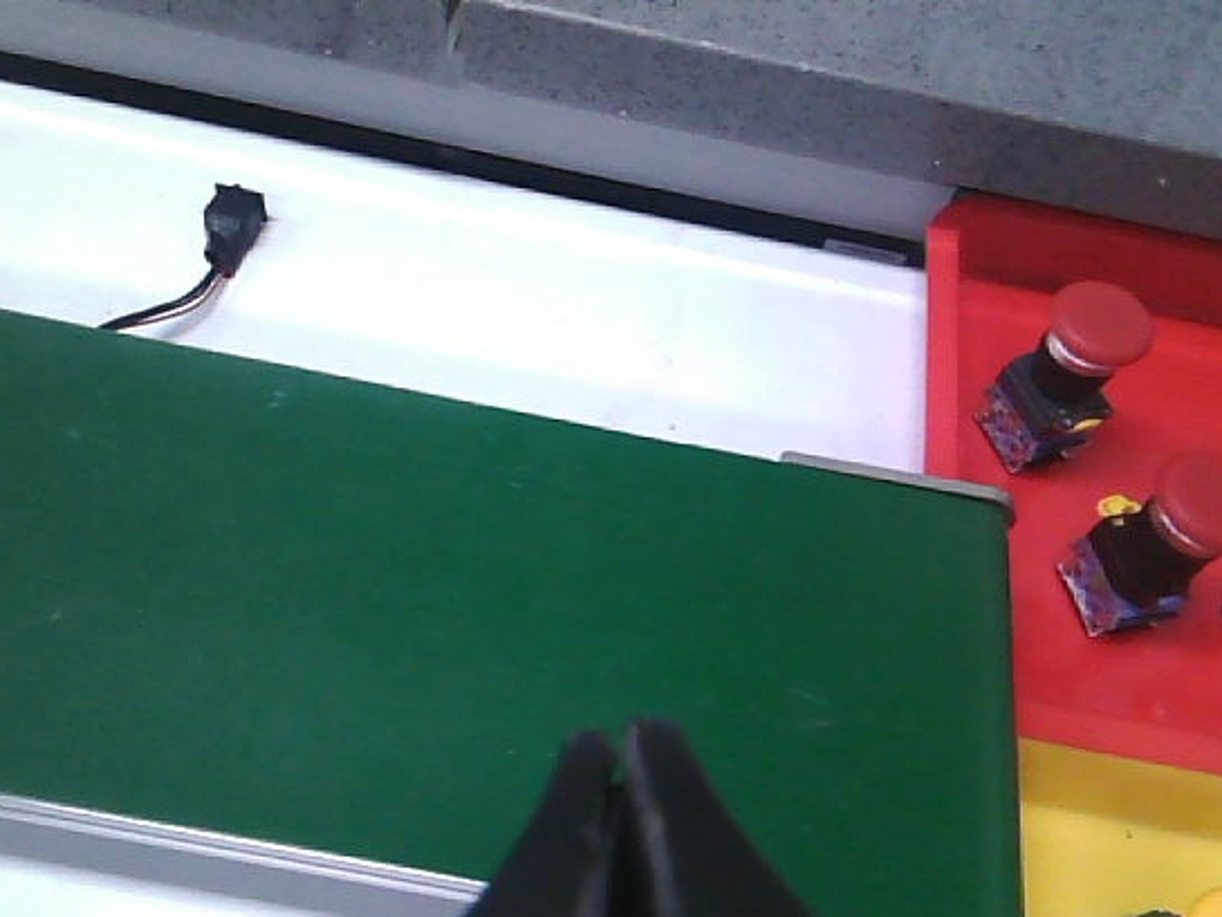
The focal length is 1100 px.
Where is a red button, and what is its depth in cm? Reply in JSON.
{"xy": [1099, 319], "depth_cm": 39.3}
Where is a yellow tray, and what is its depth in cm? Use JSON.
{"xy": [1124, 835], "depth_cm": 37.5}
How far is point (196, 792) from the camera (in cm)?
28.5
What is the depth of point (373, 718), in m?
0.299
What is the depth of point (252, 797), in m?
0.285
